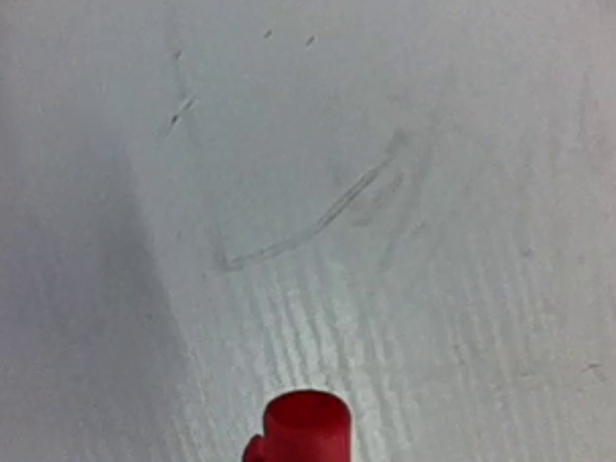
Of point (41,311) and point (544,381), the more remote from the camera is point (544,381).
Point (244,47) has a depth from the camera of 165 mm.
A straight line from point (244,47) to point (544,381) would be 124 mm long.
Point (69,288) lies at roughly 158 mm from the camera.
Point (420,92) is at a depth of 176 mm.
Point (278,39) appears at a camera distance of 167 mm.
